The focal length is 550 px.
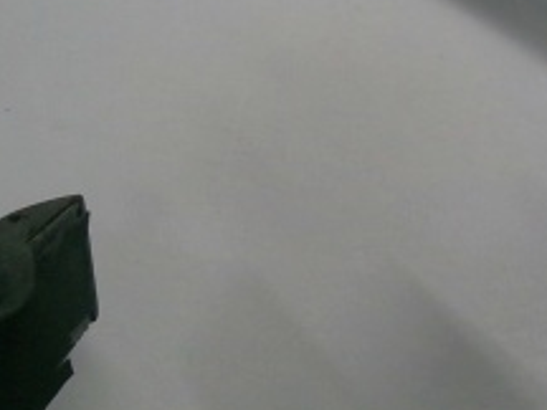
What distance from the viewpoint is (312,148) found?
0.15 meters

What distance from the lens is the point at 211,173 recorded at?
14.5 cm

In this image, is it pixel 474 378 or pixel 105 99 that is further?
pixel 105 99

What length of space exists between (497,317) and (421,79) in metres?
0.07

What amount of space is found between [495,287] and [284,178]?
0.194 feet

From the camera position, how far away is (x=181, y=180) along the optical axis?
0.14m

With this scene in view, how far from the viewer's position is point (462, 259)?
0.14 meters

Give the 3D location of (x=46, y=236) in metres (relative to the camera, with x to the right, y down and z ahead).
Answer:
(-0.030, 0.004, 0.076)

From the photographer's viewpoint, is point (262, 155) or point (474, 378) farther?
point (262, 155)

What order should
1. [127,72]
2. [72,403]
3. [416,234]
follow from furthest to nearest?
[127,72] → [416,234] → [72,403]

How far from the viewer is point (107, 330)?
0.409 ft

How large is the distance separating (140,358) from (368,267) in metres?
0.06

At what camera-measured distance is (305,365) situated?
12.2 cm

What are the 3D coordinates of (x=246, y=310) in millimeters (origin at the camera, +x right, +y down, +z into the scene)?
(-6, 24, 128)

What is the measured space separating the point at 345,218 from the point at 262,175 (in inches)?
0.97

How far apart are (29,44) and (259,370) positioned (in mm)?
116

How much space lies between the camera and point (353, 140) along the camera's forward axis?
0.15 meters

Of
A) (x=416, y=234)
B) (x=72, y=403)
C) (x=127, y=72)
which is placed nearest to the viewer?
(x=72, y=403)

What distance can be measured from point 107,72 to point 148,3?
0.03 m

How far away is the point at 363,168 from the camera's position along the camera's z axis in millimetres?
147

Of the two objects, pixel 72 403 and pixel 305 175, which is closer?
pixel 72 403

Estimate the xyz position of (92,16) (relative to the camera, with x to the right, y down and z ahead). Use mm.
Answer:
(-56, -58, 171)

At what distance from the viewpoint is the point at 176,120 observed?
0.15 meters
